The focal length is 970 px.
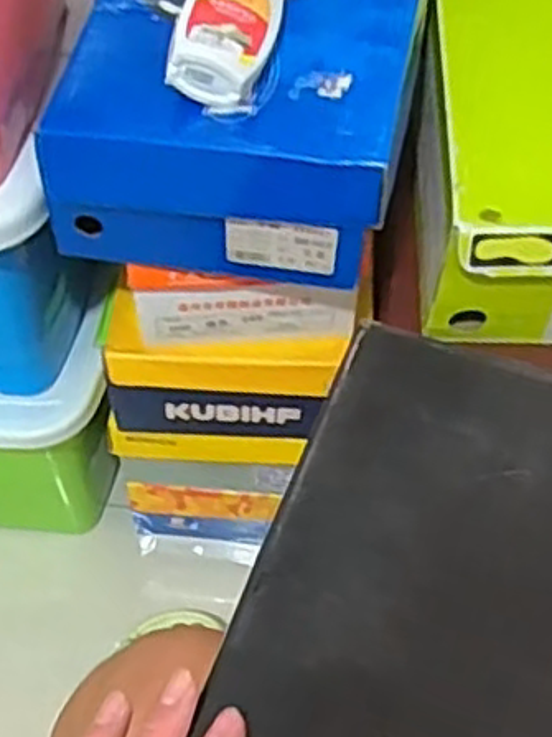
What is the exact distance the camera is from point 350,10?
675mm

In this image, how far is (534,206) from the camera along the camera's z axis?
2.097ft

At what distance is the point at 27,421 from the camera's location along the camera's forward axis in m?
0.83

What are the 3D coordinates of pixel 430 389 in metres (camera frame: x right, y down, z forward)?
(0.056, 0.010, 0.361)

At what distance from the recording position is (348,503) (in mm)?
334

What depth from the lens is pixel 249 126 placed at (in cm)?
60.3

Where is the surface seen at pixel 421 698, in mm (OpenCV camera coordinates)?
(45, 103, 293)

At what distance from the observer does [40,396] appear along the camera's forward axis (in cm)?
83.0

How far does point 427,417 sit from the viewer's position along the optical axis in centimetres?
35.5

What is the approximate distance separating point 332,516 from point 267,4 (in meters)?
0.40

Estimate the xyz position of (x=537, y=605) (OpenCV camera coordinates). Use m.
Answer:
(0.084, 0.077, 0.310)

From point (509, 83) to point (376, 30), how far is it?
10.9 centimetres

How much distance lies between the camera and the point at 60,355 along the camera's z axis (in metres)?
0.85

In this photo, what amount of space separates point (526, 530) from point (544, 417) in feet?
0.15

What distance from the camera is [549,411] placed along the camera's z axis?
35.5cm
